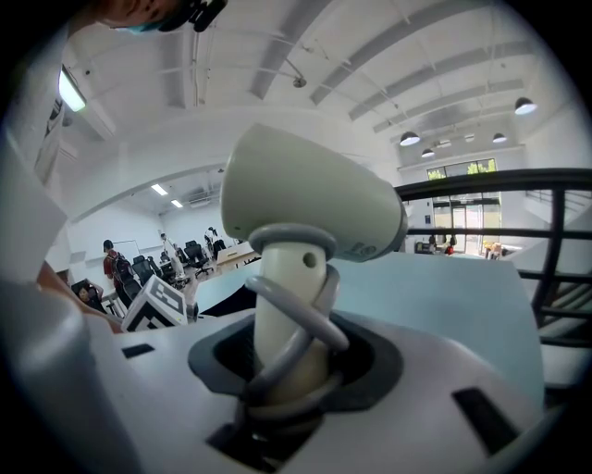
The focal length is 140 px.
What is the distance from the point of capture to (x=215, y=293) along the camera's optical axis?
605 millimetres

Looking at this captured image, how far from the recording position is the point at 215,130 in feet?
6.026

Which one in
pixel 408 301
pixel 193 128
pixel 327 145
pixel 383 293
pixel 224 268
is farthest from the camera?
pixel 327 145

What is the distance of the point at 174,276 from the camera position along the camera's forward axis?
11.308ft

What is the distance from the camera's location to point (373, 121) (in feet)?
11.519

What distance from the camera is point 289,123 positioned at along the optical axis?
2573 mm

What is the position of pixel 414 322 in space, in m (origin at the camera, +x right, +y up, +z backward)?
(0.241, -0.171, -0.211)

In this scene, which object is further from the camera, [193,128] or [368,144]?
[368,144]

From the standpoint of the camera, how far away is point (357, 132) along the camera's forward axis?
3.861m

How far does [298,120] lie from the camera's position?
106.08 inches

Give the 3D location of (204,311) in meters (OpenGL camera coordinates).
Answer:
(-0.348, -0.271, -0.437)

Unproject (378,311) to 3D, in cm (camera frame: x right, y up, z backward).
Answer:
(19.2, -17.0, -28.2)

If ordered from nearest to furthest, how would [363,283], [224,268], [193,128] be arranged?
[363,283] → [224,268] → [193,128]

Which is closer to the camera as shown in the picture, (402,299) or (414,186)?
(402,299)

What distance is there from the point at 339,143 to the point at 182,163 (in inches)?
147.20

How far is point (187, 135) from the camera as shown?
1.613 m

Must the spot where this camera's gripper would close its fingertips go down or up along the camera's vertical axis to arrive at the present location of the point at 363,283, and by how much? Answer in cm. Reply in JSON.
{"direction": "down", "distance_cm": 8.8}

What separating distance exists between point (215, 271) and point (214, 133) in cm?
374.1

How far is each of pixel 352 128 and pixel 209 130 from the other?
14.098ft

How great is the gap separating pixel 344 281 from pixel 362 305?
5.25 inches

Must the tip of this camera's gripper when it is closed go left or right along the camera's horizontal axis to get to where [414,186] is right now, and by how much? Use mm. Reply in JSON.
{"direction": "right", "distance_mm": 569}

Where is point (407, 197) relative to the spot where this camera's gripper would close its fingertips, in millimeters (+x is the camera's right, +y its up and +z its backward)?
(558, 263, -473)

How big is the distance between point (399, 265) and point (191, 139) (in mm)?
2970

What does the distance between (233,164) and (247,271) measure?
82.4 cm

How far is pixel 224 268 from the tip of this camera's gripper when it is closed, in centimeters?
143.4

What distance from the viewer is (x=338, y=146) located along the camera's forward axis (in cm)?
336.4

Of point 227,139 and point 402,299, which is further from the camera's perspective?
point 227,139
